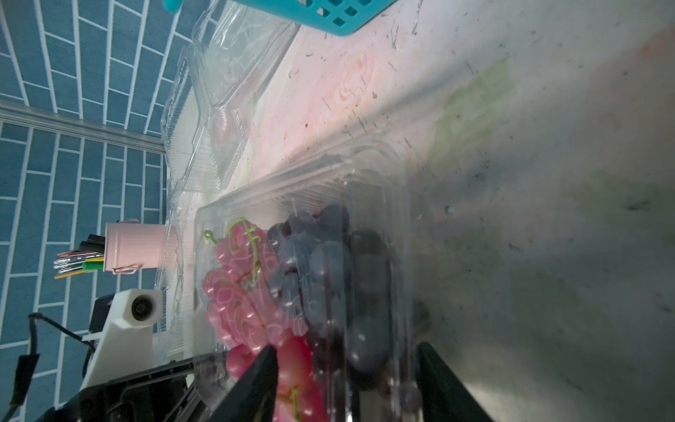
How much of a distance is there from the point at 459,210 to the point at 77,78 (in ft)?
2.533

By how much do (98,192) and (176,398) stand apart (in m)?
0.672

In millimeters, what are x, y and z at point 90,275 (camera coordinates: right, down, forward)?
(-581, 126, 553)

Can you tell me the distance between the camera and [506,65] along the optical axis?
0.106 metres

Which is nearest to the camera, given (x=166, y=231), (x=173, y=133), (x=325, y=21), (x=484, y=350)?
(x=484, y=350)

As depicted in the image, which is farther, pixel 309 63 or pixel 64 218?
pixel 64 218

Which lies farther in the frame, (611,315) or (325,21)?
(325,21)

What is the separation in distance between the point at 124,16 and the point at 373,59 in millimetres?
524

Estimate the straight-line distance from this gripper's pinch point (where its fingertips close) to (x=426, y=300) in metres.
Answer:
0.055

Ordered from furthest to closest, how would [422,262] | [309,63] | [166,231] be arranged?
[166,231]
[309,63]
[422,262]

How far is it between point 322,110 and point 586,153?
0.161 m

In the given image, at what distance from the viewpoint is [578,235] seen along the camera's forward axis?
8.7 centimetres

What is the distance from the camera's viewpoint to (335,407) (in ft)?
0.297

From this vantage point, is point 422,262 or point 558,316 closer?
point 558,316

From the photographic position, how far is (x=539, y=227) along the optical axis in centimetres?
9.5

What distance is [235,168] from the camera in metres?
0.316

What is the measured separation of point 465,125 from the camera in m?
0.117

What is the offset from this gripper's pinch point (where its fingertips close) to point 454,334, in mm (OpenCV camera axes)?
(55, 2, 19)

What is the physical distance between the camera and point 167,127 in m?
0.667

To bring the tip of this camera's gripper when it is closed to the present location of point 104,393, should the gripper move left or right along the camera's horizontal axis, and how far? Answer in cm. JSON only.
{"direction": "left", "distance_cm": 15.5}

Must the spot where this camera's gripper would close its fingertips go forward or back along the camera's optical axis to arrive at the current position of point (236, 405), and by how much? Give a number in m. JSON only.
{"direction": "back", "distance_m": 0.029}

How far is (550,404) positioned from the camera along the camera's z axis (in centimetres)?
9.0

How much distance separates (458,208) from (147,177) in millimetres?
829

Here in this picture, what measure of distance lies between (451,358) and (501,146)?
0.312 feet

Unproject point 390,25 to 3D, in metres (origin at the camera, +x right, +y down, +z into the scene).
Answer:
(0.032, -0.114, 0.151)

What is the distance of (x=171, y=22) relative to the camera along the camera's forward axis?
0.437m

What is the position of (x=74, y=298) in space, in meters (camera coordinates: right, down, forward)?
(-0.588, 0.167, 0.525)
